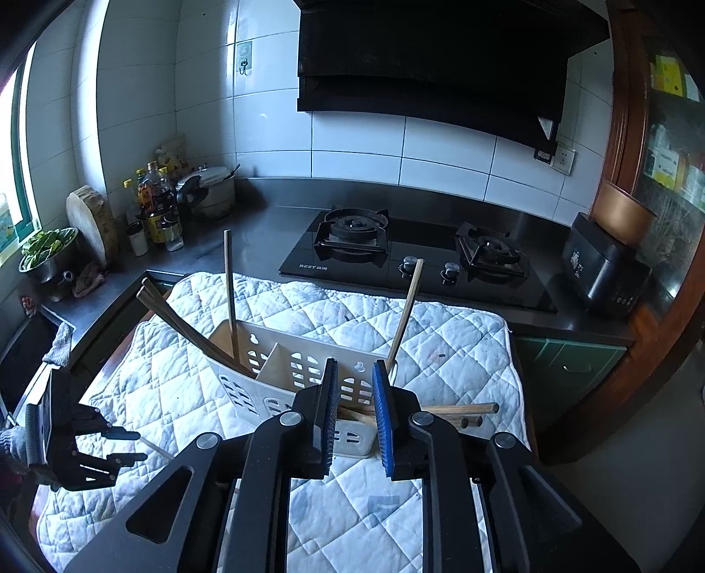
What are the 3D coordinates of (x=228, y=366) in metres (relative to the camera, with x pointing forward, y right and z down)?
(0.269, -0.134, 0.072)

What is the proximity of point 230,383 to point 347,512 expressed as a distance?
204 mm

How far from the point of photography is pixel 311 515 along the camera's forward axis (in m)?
0.24

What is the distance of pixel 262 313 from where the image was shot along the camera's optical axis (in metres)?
0.51

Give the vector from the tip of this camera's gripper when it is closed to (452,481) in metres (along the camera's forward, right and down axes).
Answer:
(-0.076, 0.024, 0.008)

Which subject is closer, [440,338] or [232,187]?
[440,338]

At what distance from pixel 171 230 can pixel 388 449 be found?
91.9cm

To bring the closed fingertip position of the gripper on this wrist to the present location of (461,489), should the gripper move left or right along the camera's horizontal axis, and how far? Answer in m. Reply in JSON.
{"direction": "right", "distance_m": 0.025}

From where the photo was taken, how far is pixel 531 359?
61.0 cm

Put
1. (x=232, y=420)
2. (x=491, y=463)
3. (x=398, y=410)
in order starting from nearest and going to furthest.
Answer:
(x=491, y=463)
(x=398, y=410)
(x=232, y=420)

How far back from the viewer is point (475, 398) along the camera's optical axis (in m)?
0.38

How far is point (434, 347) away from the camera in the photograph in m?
0.46

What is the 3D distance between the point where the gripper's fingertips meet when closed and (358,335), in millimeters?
346

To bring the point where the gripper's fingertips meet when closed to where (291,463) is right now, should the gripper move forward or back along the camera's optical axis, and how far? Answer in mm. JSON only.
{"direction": "back", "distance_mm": 63}

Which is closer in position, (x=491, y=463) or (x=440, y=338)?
(x=491, y=463)

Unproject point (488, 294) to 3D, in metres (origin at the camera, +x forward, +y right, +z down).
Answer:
(0.633, 0.353, -0.016)

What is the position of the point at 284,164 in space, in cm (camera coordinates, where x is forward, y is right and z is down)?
(94.2, -25.9, -53.1)

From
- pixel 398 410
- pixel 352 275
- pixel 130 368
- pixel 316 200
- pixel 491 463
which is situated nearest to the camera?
pixel 491 463

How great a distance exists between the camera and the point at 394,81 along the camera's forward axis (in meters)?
0.65

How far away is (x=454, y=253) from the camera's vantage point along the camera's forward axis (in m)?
0.78

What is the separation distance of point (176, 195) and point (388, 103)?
2.504 ft

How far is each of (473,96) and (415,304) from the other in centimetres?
71.1

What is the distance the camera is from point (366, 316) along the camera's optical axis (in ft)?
1.70

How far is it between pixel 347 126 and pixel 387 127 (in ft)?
0.47

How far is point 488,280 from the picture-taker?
0.68 meters

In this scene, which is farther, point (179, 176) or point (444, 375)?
point (179, 176)

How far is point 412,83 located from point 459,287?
2.157 feet
